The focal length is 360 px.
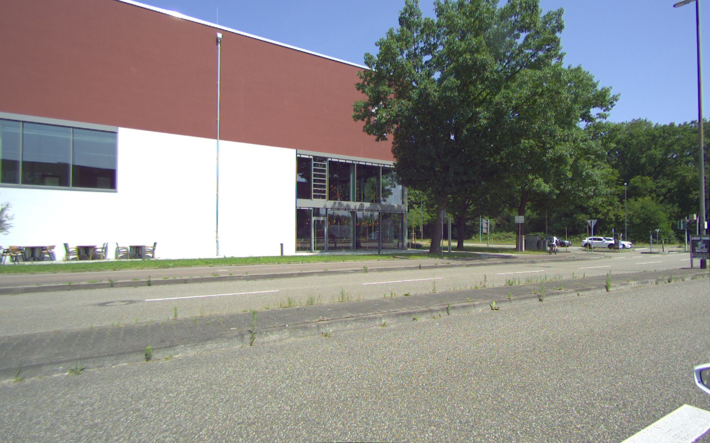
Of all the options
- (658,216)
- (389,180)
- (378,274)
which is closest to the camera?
(378,274)

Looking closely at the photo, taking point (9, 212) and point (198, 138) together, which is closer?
point (9, 212)

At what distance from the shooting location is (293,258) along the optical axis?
56.4 ft

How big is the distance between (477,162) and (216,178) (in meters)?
16.5

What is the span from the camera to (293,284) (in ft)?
34.0

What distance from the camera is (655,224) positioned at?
63361 millimetres

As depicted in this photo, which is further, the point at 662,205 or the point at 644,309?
the point at 662,205

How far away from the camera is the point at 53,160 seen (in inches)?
1189

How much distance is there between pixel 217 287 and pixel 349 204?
1891 centimetres

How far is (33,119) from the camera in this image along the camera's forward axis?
1876 centimetres

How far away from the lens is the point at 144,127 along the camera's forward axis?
2139 cm

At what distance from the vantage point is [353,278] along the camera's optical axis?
12061 mm

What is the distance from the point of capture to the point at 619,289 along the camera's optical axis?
341 inches

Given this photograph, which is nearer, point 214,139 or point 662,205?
point 214,139

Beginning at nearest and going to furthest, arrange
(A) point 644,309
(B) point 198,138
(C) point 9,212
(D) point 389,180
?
(A) point 644,309 → (C) point 9,212 → (B) point 198,138 → (D) point 389,180

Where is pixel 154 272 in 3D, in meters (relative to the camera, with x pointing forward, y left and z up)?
(12.40, 6.93, -1.58)

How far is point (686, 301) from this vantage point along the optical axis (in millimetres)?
7490

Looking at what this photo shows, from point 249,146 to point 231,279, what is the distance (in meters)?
14.5

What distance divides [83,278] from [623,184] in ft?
291

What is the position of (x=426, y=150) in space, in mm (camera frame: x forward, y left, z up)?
(21410, -4055, 4188)

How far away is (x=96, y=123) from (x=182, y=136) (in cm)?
429

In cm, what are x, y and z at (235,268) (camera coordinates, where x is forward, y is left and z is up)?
(1381, 466, -161)

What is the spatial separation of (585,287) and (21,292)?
46.6 ft
